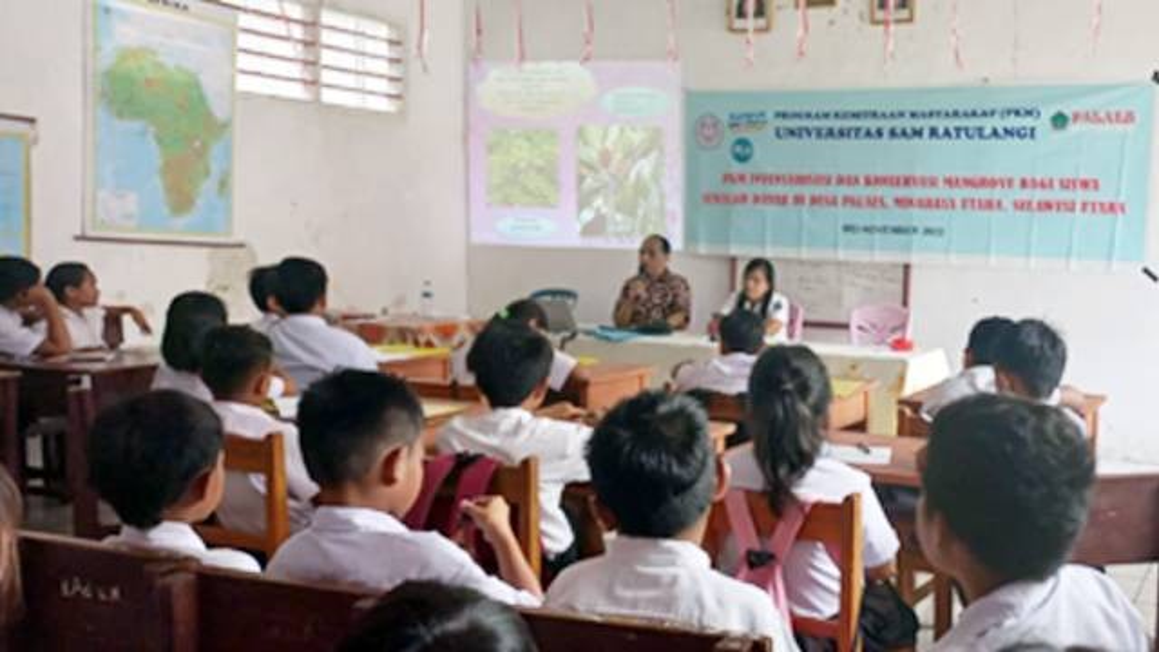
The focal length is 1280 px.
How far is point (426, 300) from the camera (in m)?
7.695
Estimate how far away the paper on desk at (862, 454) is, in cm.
309.7
